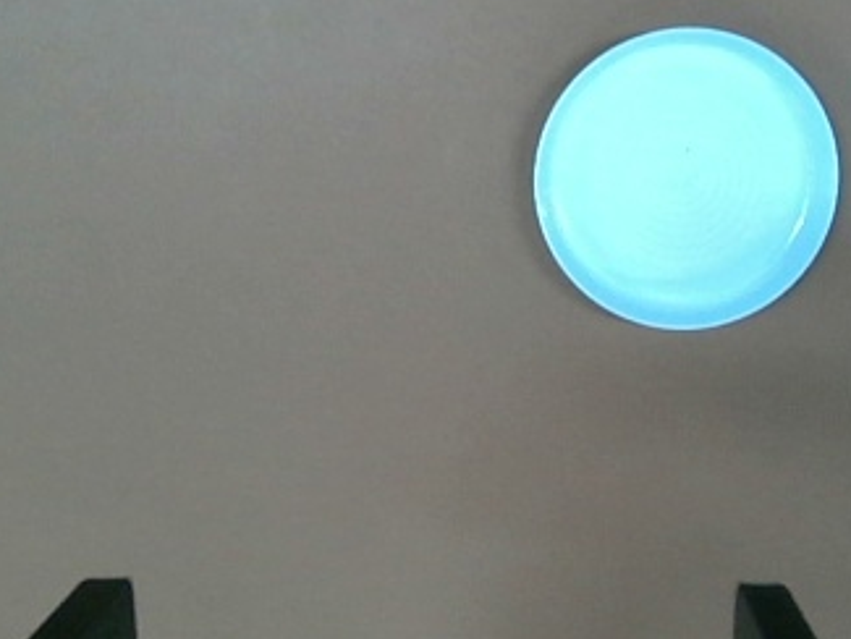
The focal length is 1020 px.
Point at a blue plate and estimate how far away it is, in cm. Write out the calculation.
Pixel: (684, 153)
Endpoints: (535, 178), (839, 178)
Span in pixels = 839 − 535 = 304 px
Real span ≈ 18.6 cm
Depth = focal length × real span ÷ span in pixels = 1020 × 18.6 ÷ 304 = 62.4 cm
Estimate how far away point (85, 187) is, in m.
0.663
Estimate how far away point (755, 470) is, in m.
0.669
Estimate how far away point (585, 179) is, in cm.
63.8
